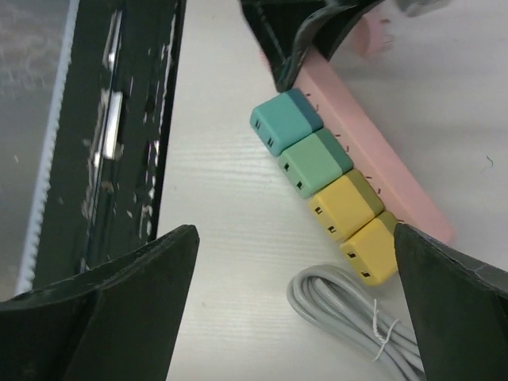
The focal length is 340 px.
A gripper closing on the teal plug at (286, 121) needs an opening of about 5 centimeters.
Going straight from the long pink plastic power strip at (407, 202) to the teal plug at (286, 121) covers 11 centimeters.
